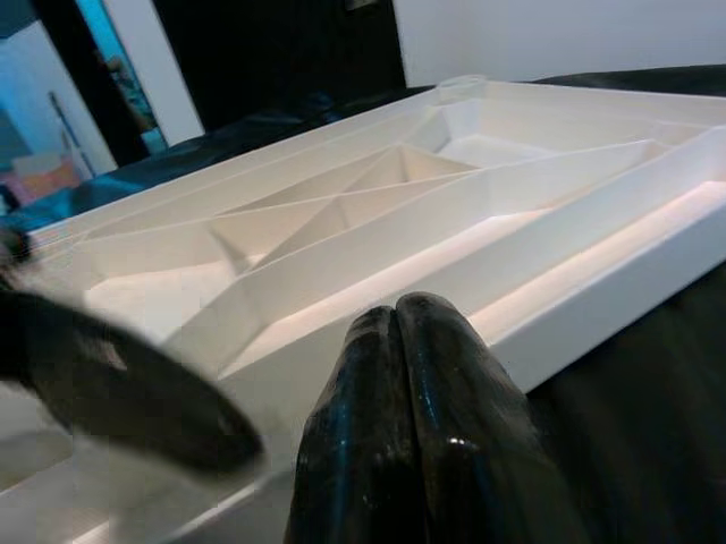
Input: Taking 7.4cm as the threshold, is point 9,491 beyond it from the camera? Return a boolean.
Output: true
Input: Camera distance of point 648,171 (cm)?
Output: approximately 18.7cm
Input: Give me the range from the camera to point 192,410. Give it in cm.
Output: approximately 8.8cm
